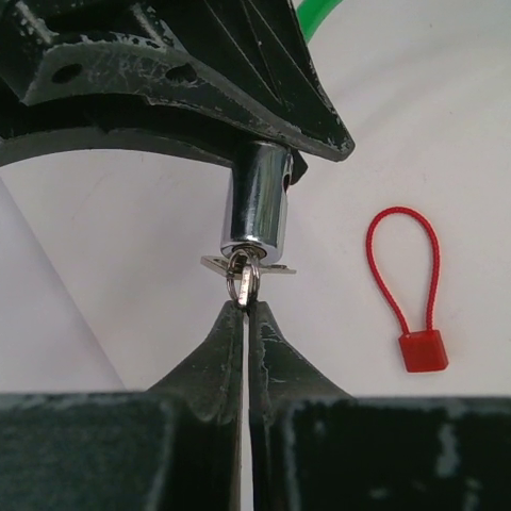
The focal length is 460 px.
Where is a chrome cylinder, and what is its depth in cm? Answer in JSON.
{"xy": [264, 162], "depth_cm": 16.5}
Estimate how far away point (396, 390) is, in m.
0.42
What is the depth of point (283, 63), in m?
0.16
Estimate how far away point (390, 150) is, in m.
0.38
